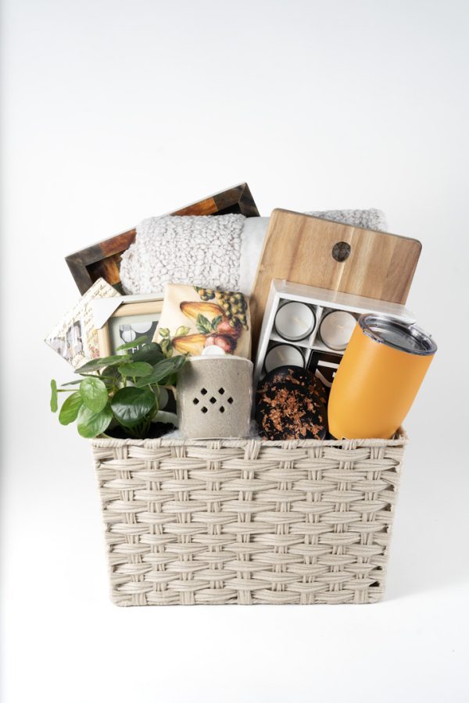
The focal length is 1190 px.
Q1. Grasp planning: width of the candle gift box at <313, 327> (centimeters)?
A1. roughly 15.1 cm

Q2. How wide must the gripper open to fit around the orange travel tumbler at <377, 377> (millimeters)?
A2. roughly 75 mm

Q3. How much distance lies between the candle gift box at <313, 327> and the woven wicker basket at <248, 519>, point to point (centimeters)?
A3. roughly 20.3 cm

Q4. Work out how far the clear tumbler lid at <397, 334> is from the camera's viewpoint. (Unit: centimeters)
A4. roughly 113.0 cm

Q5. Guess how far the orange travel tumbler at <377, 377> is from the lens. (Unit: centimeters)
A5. roughly 109.1 cm

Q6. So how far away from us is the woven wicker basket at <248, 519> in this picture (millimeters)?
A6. roughly 1155 mm

